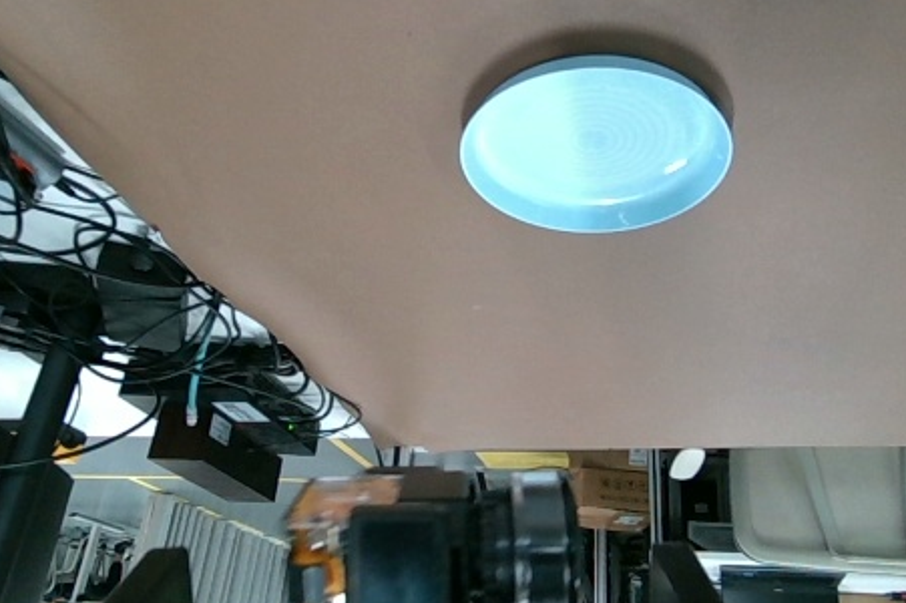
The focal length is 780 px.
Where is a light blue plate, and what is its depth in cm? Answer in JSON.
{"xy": [591, 145], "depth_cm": 55.7}
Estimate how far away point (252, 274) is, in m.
0.778
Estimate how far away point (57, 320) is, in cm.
86.6
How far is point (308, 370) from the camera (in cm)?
100.6
